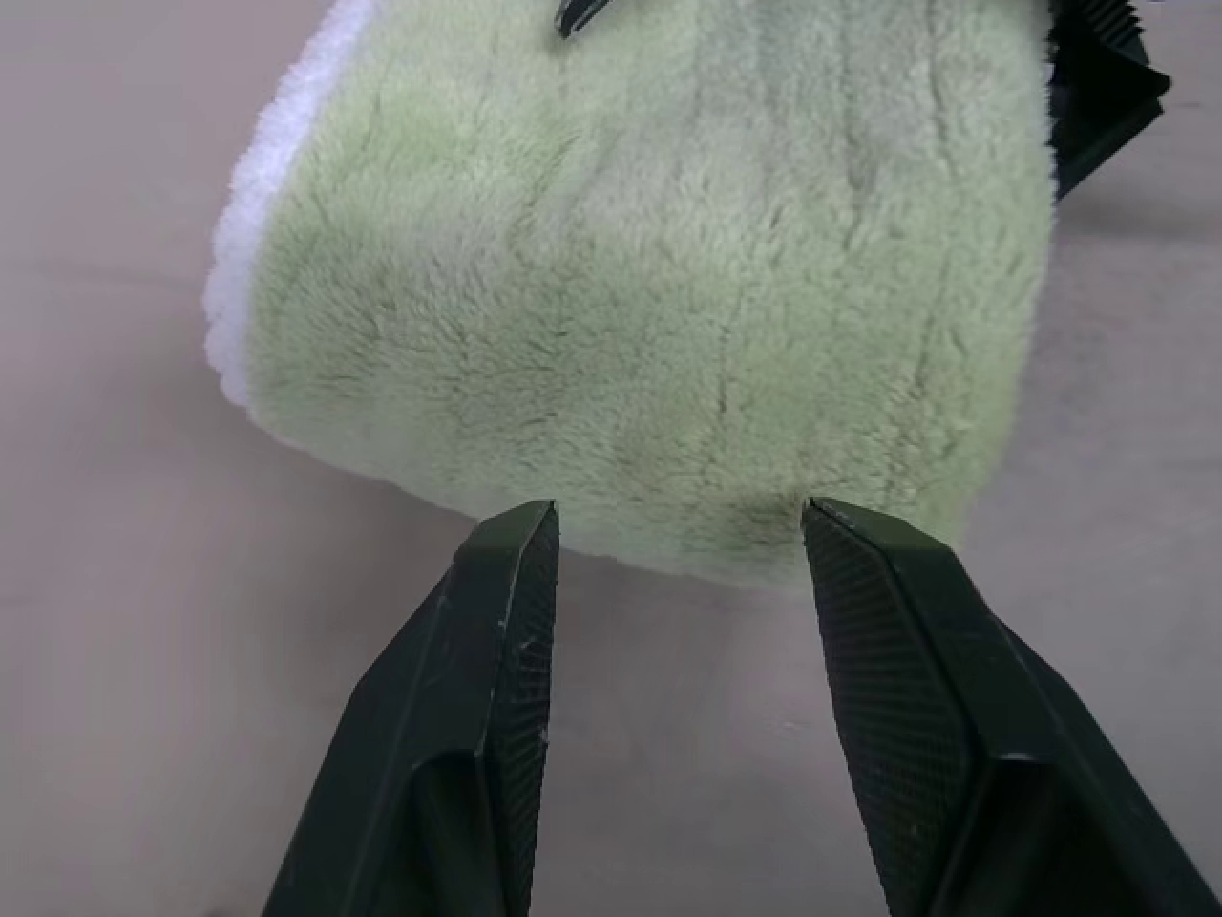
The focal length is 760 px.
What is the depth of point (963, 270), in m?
0.100
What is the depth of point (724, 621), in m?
0.111
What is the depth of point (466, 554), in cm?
7.9
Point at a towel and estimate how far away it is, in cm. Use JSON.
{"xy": [680, 272], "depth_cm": 10.5}
